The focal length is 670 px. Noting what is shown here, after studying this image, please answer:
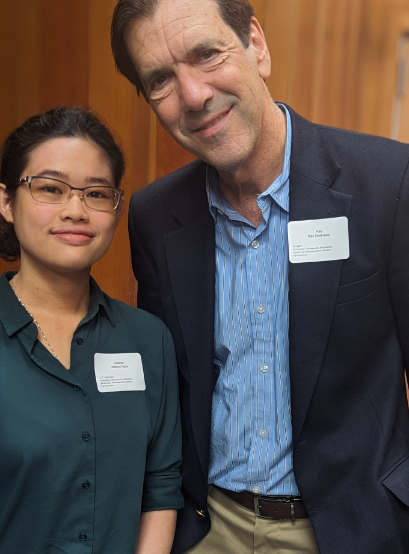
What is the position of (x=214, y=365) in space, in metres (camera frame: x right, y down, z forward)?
(0.02, 0.18, 1.32)

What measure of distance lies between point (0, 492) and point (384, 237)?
2.59 ft

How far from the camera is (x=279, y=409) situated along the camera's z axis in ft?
4.17

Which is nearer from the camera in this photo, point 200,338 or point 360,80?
point 200,338

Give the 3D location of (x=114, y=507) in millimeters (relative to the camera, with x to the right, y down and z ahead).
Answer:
(-154, 393, 1133)

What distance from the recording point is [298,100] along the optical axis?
2239 mm

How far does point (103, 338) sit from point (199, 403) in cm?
24

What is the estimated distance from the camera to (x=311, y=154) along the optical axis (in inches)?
49.9

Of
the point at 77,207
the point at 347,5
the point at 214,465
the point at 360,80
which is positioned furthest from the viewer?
the point at 360,80

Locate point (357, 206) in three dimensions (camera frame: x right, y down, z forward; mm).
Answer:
(278, -128, 1231)

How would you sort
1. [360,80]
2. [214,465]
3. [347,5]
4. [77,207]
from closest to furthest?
[77,207]
[214,465]
[347,5]
[360,80]

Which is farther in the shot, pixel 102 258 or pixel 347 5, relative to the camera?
pixel 347 5

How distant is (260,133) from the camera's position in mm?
1228

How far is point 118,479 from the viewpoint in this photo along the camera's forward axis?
1133 millimetres

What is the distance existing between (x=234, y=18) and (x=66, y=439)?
787mm

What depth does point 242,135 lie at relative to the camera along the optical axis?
3.87 ft

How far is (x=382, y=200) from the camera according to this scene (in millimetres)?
1219

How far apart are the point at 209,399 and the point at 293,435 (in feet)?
0.57

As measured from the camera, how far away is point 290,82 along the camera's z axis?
183cm

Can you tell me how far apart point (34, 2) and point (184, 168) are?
1.21 m

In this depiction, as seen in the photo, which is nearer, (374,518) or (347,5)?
(374,518)

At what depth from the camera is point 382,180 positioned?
1.23 meters

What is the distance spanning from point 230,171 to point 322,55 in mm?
1631
